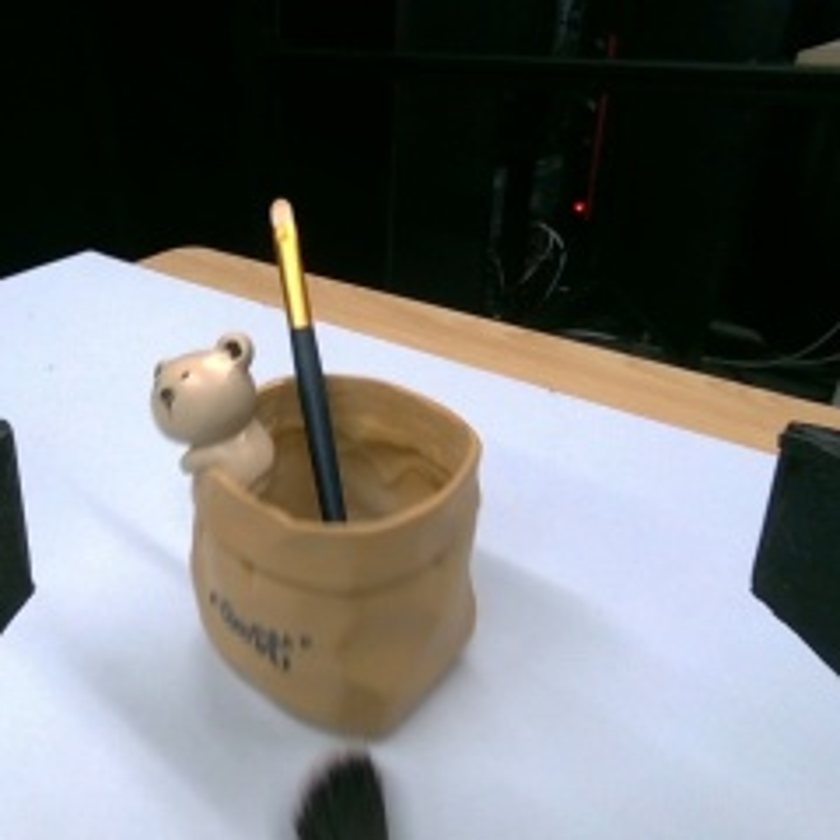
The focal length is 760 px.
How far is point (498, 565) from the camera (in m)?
0.268
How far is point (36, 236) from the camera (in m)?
1.226
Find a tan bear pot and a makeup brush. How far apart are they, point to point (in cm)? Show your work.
Tan bear pot: pixel (334, 603), depth ≈ 18.2 cm
Makeup brush: pixel (334, 796), depth ≈ 17.8 cm
Offset in the image plane ≈ 4.4 cm
Depth offset = 18.2 - 17.8 = 0.4 cm
Total distance = √(offset in the image plane² + depth offset²) = √(4.4² + 0.4²) = 4.4 cm
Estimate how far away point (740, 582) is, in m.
0.254
